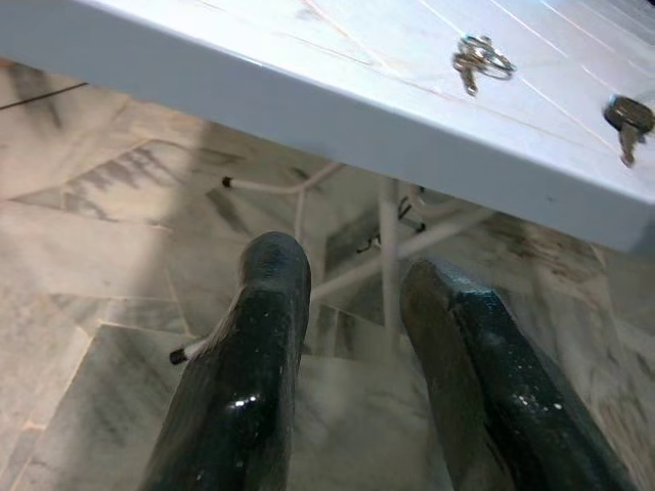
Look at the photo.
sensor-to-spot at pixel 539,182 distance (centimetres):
23.6
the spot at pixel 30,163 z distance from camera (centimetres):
93.8
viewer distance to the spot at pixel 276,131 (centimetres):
21.4
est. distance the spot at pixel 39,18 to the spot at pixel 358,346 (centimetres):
88.0
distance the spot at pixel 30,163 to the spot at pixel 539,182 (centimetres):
107.8
